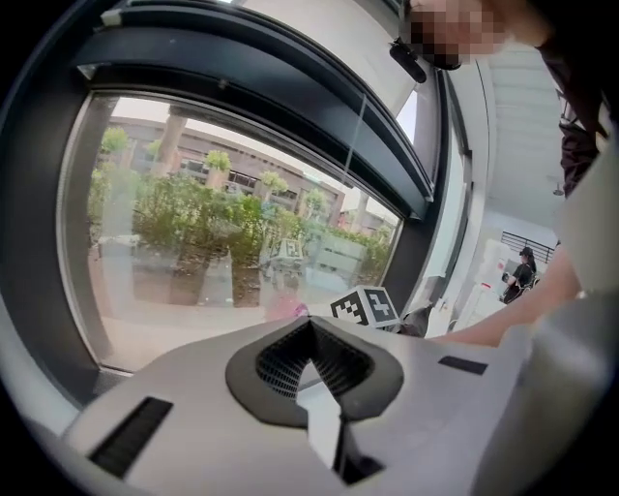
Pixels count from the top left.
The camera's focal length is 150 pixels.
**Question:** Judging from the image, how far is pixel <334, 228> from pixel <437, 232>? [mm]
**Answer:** 381 mm

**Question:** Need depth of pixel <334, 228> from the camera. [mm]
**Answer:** 351 mm

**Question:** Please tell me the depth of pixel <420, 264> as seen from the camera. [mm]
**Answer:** 423 mm

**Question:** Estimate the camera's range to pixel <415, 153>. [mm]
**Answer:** 265 mm

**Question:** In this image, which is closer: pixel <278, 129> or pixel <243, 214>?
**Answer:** pixel <278, 129>

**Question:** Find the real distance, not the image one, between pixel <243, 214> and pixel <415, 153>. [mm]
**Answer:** 400 mm

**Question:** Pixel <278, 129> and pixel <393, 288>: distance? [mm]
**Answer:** 576 mm

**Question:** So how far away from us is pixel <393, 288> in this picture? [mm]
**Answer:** 489 mm

